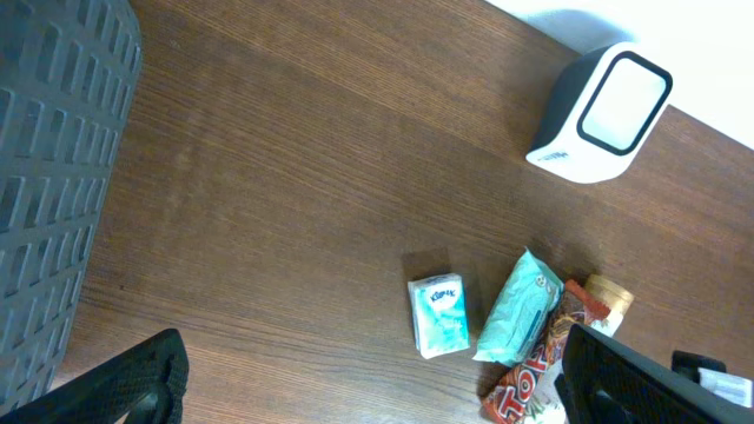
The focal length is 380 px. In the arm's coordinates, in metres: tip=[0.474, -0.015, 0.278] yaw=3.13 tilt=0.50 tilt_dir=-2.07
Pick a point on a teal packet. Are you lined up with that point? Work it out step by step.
Teal packet: at (530, 295)
Spot straight below the gripper: (304, 240)
Error right in the picture ~ 0.232 m
Error up in the picture ~ -0.057 m
Picture right, in the arm's axes = (cos(yaw), sin(yaw)) = (cos(3.13), sin(3.13)) = (-1.000, 0.012)
Picture up, in the arm's axes = (-sin(yaw), cos(yaw)) = (-0.012, -1.000)
Move = error right * picture right + error up * picture up = 0.232 * (-1.000, 0.012) + (-0.057) * (-0.012, -1.000) = (-0.231, 0.060) m
New position = tip + move = (0.474, -0.015) + (-0.231, 0.060) = (0.243, 0.045) m
Distance to move = sqrt((-0.231)**2 + 0.060**2) = 0.239 m
Lined up (within 0.02 m)? 0.239 >= 0.02, so no
